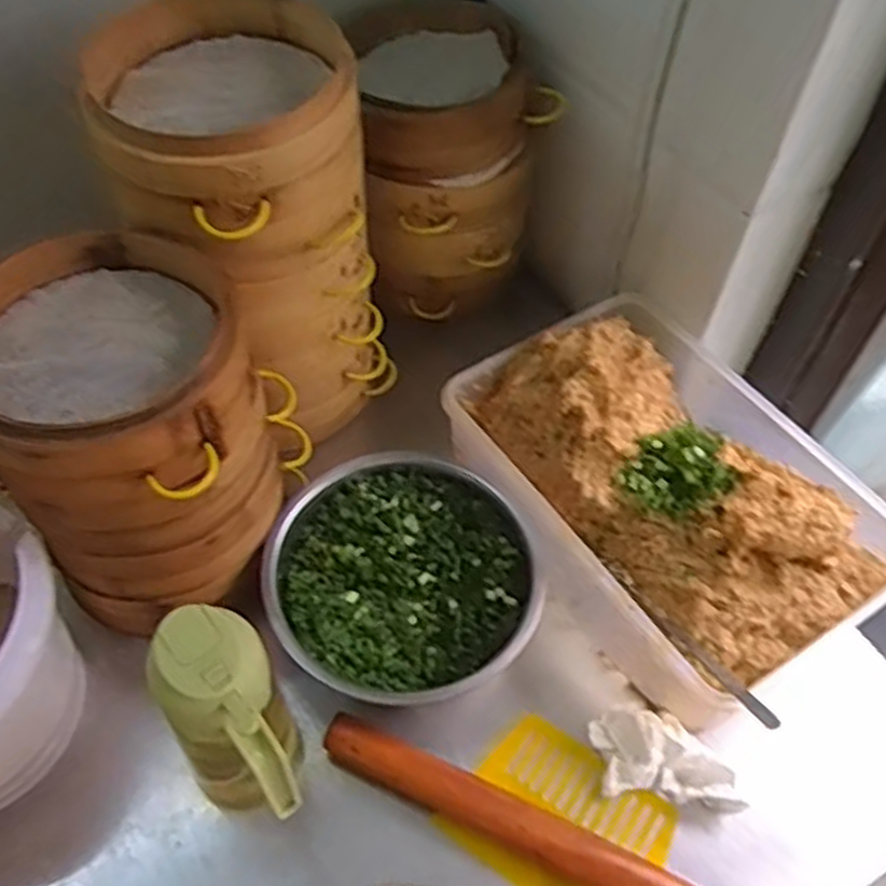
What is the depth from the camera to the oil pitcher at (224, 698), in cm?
52.1
